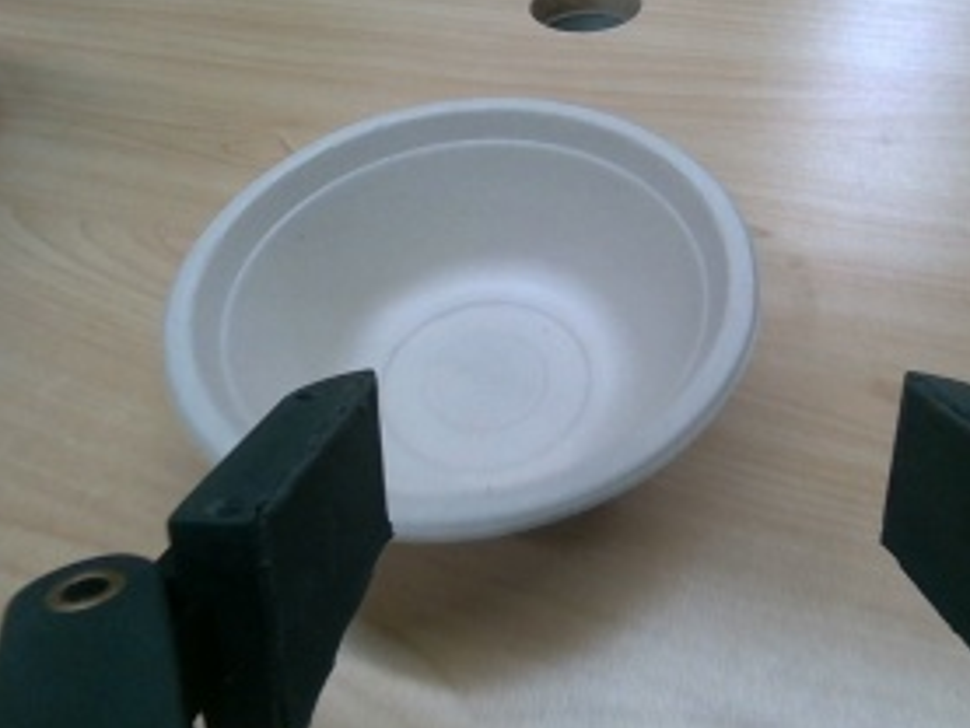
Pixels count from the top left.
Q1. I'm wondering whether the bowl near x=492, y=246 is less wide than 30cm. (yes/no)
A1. Yes.

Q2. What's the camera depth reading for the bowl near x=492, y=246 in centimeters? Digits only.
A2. 22.2

